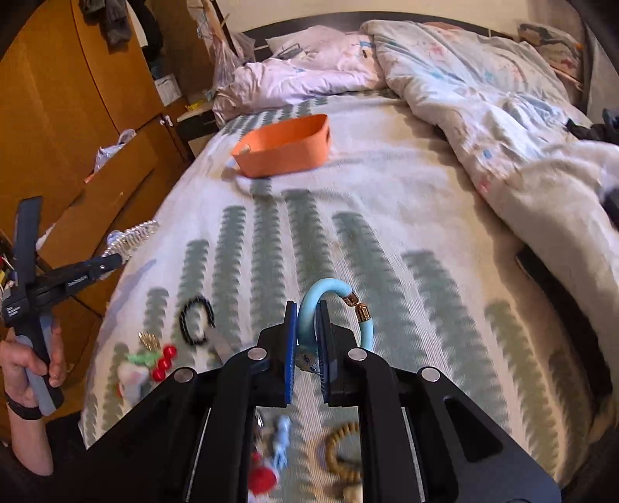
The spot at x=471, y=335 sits 19 centimeters from the camera.
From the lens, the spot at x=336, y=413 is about 18 centimeters away.
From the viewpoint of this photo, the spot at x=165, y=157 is 134 centimeters away.
